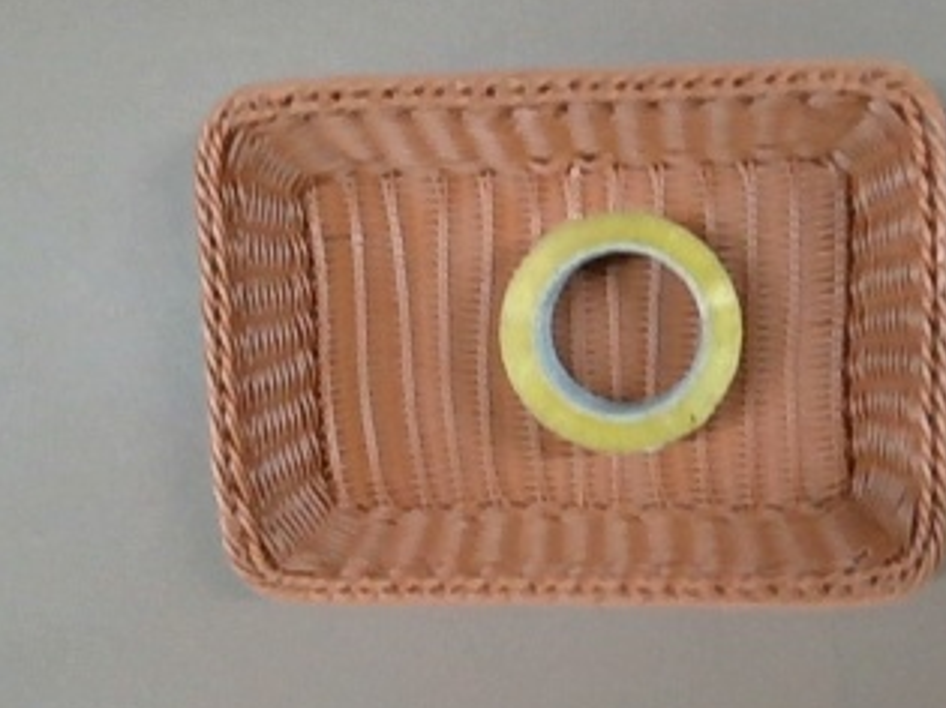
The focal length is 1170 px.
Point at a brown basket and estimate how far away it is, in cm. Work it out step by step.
Pixel: (373, 211)
Edge pixels: (575, 73), (575, 598)
Span in pixels = 598 - 73 = 525 px
True span: about 24.4 cm
Distance = focal length * true span / span in pixels = 1170 * 24.4 / 525 = 54.4 cm
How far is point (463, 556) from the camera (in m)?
0.58
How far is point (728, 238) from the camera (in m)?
0.59
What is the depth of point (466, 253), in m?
0.60
